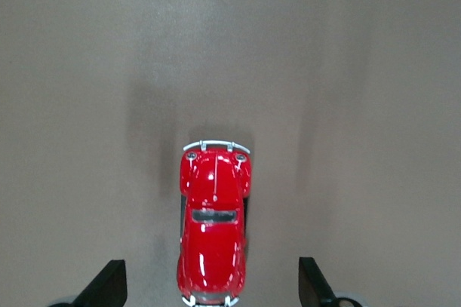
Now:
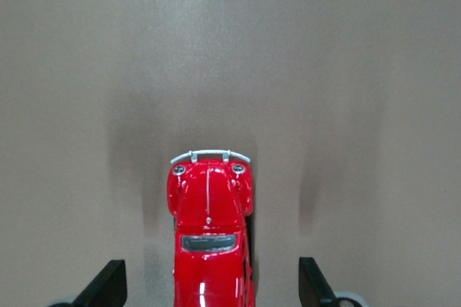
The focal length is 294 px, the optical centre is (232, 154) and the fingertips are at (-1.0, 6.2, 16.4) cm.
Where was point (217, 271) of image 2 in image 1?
[219, 240]
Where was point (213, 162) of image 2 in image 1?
[220, 151]
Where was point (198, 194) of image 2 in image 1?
[207, 176]
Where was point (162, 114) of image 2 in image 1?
[176, 107]
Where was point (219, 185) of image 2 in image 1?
[225, 169]
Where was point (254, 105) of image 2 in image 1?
[254, 102]
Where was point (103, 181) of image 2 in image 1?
[122, 164]
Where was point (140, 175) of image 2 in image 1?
[155, 159]
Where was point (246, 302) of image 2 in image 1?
[239, 268]
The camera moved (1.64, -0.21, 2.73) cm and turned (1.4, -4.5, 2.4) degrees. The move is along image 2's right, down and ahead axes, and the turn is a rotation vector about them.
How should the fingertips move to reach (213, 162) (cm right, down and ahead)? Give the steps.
Match in image 1: (220, 151)
Lens distortion: small
Without the rotation = (220, 151) rotated by (-1.4, 4.5, -2.4) degrees = (243, 158)
Disparity in x = 243 - 213 = 30 px
Pixels from centre = 243 - 232 = 11 px
Depth = (focal length · move right - pixels from centre · move ahead) / disparity = (294 · 1.64 - 11 · 2.73) / 30 = (482.16 - 30.03) / 30 = 452.13 / 30 = 15.1 cm
Right of the camera = (x - centre x) · depth / focal length = (213 - 232) · 15.1 / 294 = -1.0 cm
Down from the camera = (y - centre y) · depth / focal length = (162 - 154) · 15.1 / 294 = 0.4 cm
Offset = (right, down, depth) - fingertips = (-1.0, 0.4, 15.1) - (-1.0, 6.2, 16.4) = (0.0, -5.8, -1.3) cm
Between the fingers? no
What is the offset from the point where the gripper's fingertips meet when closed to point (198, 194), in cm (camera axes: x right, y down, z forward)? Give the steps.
Match in image 1: (207, 176)
Lens distortion: small
Without the rotation = (207, 176) rotated by (-1.4, 4.5, -2.4) degrees = (231, 184)
Disparity in x = 231 - 198 = 33 px
Pixels from centre = 231 - 232 = -1 px
Depth = (focal length · move right - pixels from centre · move ahead) / disparity = (294 · 1.64 - (-1) · 2.73) / 33 = (482.16 - (-2.73)) / 33 = 484.89 / 33 = 14.7 cm
Right of the camera = (x - centre x) · depth / focal length = (198 - 232) · 14.7 / 294 = -1.7 cm
Down from the camera = (y - centre y) · depth / focal length = (194 - 154) · 14.7 / 294 = 2.0 cm
Offset = (right, down, depth) - fingertips = (-1.7, 2.0, 14.7) - (-1.0, 6.2, 16.4) = (-0.7, -4.2, -1.7) cm
Between the fingers? no
